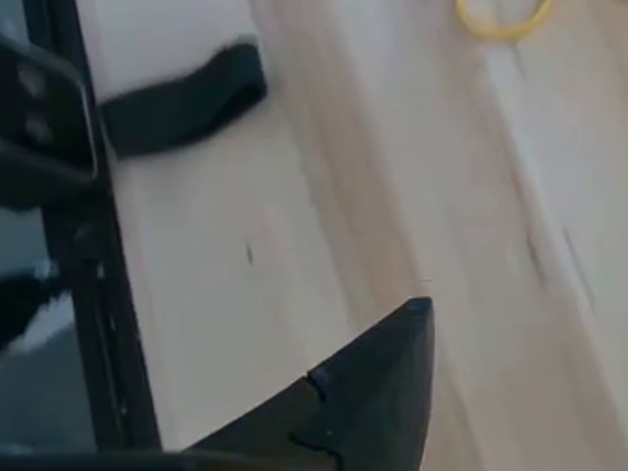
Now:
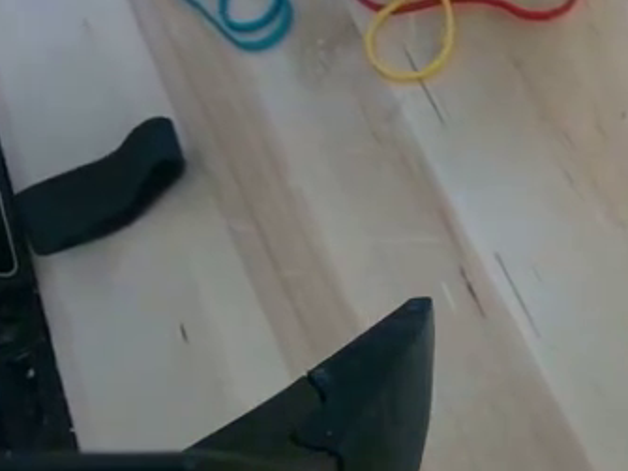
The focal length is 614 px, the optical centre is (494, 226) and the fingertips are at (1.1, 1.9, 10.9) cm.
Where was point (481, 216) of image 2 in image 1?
[554, 188]
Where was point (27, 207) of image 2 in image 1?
[109, 114]
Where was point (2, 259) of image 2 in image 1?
[84, 161]
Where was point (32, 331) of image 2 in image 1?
[105, 231]
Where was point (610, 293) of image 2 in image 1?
out of view
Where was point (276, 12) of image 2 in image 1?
out of view
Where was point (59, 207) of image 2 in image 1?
[142, 117]
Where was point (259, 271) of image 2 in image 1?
[326, 205]
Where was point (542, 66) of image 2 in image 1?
out of view
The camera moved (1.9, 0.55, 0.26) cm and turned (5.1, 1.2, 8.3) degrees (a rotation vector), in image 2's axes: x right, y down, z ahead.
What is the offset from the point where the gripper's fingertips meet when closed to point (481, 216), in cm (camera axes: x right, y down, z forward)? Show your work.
Match in image 1: (554, 188)
Lens distortion: small
With the camera's turn undone = (554, 188) rotated by (-5.1, -1.2, -8.3) degrees = (539, 235)
Shift in x = 539 - 481 = 58 px
Pixels from centre = 539 - 494 = 45 px
Depth = (focal length * move right - pixels from centre * move ahead) / shift = (614 * 1.9 - 45 * 0.26) / 58 = (1166.6 - 11.7) / 58 = 1154.9 / 58 = 19.9 cm
Right of the camera = (x - centre x) * depth / focal length = (481 - 494) * 19.9 / 614 = -0.4 cm
Down from the camera = (y - centre y) * depth / focal length = (216 - 226) * 19.9 / 614 = -0.3 cm
From the fingertips = (right, down, depth) - fingertips = (-0.4, -0.3, 19.9) - (1.1, 1.9, 10.9) = (-1.5, -2.2, 9.0) cm
If I closed now, would that point be between the fingertips? no
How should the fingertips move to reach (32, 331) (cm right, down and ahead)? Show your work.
Match in image 1: (105, 231)
Lens distortion: small
With the camera's turn undone = (105, 231) rotated by (-5.1, -1.2, -8.3) degrees = (92, 345)
Shift in x = 92 - 32 = 60 px
Pixels from centre = 92 - 494 = -402 px
Depth = (focal length * move right - pixels from centre * move ahead) / shift = (614 * 1.9 - (-402) * 0.26) / 60 = (1166.6 - (-104.52)) / 60 = 1271.12 / 60 = 21.2 cm
Right of the camera ~ -16.2 cm
Down from the camera ~ 3.7 cm
From the fingertips = (right, down, depth) - fingertips = (-16.2, 3.7, 21.2) - (1.1, 1.9, 10.9) = (-17.3, 1.8, 10.3) cm
If I closed now, would that point be between the fingertips? no
